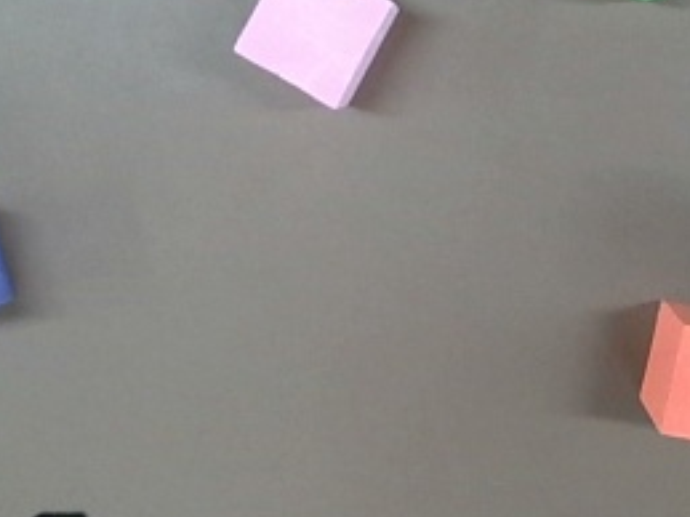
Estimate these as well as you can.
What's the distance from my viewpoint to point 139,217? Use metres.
I'd say 0.612m.
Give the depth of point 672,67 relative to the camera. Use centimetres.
Roughly 56.2cm from the viewpoint.
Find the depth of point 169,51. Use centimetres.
Close to 59.3cm.
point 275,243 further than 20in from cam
yes
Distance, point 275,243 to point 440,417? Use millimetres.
Around 140mm.
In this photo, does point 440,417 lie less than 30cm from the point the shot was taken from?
no
